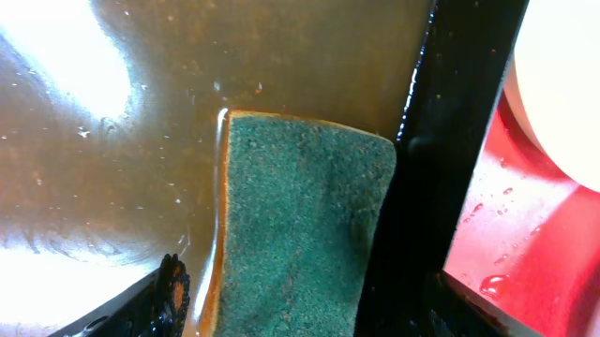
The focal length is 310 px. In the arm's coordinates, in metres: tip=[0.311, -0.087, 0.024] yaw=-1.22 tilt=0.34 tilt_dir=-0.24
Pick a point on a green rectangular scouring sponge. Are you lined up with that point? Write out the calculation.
Green rectangular scouring sponge: at (301, 225)
Spot straight below the gripper: (289, 254)
Offset right in the picture: about 0.004 m
Offset up in the picture: about 0.010 m
Picture right, in the arm's axes = (cos(yaw), sin(yaw)) = (cos(-1.22), sin(-1.22)) = (0.344, -0.939)
Picture up, in the arm's axes = (-sin(yaw), cos(yaw)) = (0.939, 0.344)
Move = offset right * picture right + offset up * picture up = 0.004 * (0.344, -0.939) + 0.010 * (0.939, 0.344) = (0.011, 0.000) m
New position = tip + move = (0.311, -0.087) + (0.011, 0.000) = (0.322, -0.087) m
Length of the move = sqrt(0.011^2 + 0.000^2) = 0.011 m
Lined up (within 0.02 m)? 0.011 < 0.02, so yes
